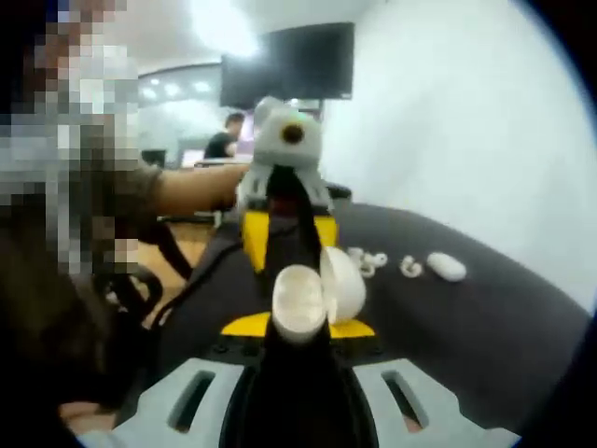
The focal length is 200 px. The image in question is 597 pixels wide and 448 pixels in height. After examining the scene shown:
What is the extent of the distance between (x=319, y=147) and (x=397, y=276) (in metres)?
0.172

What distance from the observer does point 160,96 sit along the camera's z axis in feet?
5.989

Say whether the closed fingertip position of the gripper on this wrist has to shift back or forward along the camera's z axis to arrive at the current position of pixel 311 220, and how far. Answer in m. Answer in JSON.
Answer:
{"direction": "forward", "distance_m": 0.049}

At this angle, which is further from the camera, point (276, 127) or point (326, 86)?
point (326, 86)

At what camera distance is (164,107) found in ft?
6.206

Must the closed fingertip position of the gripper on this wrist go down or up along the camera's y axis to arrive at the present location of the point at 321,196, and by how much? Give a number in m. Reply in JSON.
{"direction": "up", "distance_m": 0.084}

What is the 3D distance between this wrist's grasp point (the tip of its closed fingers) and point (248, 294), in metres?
0.055

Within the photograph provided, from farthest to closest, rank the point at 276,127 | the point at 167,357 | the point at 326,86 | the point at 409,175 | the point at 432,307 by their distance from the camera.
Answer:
the point at 409,175 → the point at 326,86 → the point at 276,127 → the point at 432,307 → the point at 167,357

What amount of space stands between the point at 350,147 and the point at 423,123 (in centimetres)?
74.5

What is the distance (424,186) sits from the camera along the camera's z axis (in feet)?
2.307

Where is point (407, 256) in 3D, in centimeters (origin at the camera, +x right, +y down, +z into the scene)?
(16.5, 4.7, 26.4)

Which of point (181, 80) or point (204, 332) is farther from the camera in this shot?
point (181, 80)

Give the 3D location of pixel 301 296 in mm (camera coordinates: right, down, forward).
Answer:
(2, 39, 102)

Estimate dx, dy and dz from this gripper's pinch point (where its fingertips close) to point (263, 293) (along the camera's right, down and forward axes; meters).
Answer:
(-0.040, 0.001, 0.026)

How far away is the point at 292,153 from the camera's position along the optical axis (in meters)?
0.201

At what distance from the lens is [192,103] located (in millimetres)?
1976

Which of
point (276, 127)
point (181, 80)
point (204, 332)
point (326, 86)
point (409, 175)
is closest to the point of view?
point (204, 332)

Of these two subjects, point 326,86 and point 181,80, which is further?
point 181,80

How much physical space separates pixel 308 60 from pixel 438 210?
767mm

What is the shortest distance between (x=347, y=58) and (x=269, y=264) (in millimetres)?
719

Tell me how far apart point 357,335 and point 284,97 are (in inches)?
31.84

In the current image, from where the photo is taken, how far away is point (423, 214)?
718 millimetres

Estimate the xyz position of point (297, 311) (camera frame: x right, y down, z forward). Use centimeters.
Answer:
(-0.1, 4.3, 9.3)

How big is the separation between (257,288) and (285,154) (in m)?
0.137

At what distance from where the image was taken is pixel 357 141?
49.21 inches

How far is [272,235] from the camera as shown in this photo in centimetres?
28.9

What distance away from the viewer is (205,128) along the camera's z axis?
2.102m
